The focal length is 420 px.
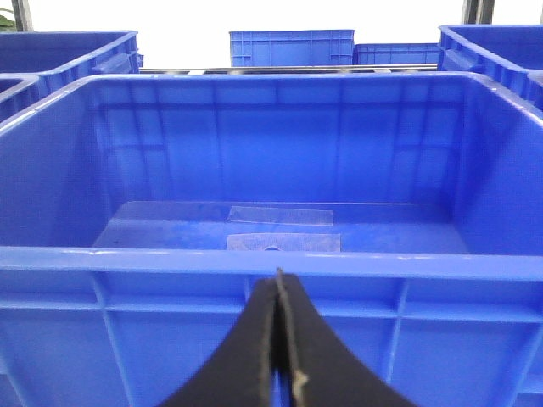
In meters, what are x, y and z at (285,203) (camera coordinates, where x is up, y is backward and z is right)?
(-0.012, -0.527, 0.021)

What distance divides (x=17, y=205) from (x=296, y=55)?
1.296 meters

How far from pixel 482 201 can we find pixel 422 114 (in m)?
0.116

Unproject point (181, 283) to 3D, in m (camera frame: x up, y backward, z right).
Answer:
(-0.041, -0.190, -0.040)

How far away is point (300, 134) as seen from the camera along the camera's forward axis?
481mm

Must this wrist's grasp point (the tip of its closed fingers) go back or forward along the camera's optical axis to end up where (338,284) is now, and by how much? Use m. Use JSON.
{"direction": "forward", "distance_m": 0.070}

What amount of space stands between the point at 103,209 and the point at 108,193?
0.020m

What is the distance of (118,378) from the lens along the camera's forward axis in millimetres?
228

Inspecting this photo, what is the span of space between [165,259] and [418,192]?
40.1cm

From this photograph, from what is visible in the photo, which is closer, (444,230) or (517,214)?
(517,214)

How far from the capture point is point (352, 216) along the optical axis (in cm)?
50.2

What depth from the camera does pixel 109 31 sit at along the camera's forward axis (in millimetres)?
764

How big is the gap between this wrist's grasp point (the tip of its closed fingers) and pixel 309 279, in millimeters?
70

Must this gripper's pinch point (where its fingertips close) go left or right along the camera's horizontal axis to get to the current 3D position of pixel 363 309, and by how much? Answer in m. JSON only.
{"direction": "right", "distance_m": 0.040}

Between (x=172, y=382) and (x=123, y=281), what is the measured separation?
0.249 ft

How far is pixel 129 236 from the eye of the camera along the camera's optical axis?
1.563ft

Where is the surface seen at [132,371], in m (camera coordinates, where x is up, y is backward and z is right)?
(-0.095, -0.225, -0.073)

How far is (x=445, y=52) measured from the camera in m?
0.690

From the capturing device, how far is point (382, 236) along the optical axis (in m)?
0.469

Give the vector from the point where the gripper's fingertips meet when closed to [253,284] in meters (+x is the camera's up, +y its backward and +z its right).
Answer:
(-0.009, -0.070, -0.010)

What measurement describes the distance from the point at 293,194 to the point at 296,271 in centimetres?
34.8

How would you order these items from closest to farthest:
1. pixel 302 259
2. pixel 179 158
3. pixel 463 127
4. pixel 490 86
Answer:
pixel 302 259
pixel 490 86
pixel 463 127
pixel 179 158

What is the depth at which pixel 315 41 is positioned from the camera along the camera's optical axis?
1.474m

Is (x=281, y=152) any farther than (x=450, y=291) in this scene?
Yes

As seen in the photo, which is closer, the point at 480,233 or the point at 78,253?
the point at 78,253

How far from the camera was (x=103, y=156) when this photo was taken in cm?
48.5

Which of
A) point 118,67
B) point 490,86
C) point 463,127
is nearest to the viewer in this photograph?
point 490,86
